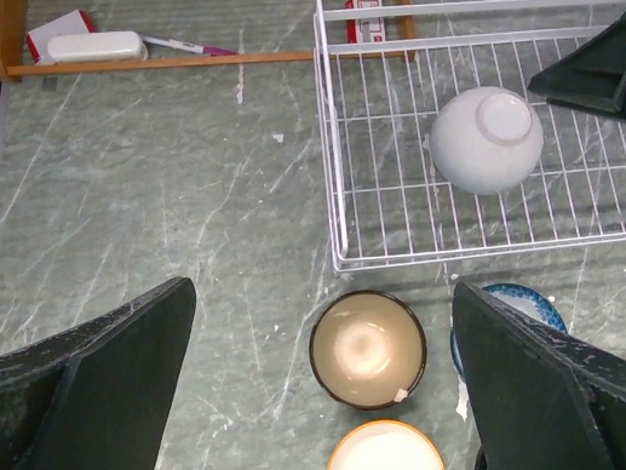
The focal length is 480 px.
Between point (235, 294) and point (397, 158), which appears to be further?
point (397, 158)

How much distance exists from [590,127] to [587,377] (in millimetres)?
612

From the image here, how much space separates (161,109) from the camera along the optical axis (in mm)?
571

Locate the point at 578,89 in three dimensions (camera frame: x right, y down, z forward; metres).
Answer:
(0.213, -0.117, 0.371)

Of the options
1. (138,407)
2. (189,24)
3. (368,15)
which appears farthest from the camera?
(189,24)

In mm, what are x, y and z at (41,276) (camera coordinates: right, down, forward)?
(-296, 46, 521)

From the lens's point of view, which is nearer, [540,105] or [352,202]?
[352,202]

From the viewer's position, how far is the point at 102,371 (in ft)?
0.327

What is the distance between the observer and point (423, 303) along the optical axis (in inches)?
20.52

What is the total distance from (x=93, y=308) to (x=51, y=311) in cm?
4.5

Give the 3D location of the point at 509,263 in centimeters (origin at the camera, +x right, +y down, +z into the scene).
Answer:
(22.4, 3.2, 53.4)

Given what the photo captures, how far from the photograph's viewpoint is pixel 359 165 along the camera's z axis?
560 millimetres

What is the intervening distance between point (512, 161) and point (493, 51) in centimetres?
21.1

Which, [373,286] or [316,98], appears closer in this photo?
[373,286]

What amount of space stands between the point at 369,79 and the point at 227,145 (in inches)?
7.69

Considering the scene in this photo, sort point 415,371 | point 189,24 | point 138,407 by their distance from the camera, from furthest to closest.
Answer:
point 189,24, point 415,371, point 138,407

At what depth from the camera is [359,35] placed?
1.895 ft

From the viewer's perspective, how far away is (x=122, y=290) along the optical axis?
1.703ft

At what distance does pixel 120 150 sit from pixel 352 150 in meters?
0.273

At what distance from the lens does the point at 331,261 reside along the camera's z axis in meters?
0.531

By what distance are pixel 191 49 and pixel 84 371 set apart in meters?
0.563

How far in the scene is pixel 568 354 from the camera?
0.273 feet

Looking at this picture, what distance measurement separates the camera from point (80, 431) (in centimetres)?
9.2
